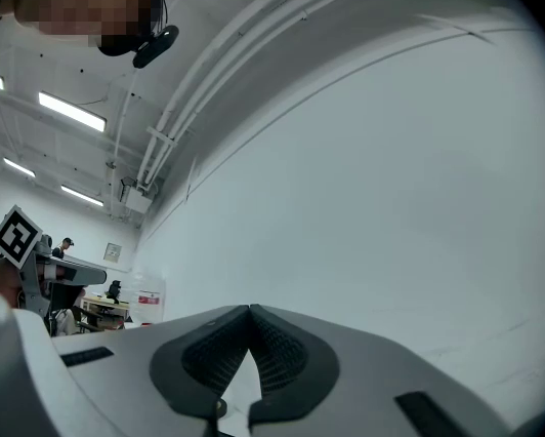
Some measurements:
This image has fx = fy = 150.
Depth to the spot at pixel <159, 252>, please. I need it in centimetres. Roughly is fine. 161
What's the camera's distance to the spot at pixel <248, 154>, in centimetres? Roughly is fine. 96
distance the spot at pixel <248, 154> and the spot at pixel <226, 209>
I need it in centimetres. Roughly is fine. 40
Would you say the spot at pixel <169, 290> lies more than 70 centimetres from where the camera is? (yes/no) yes
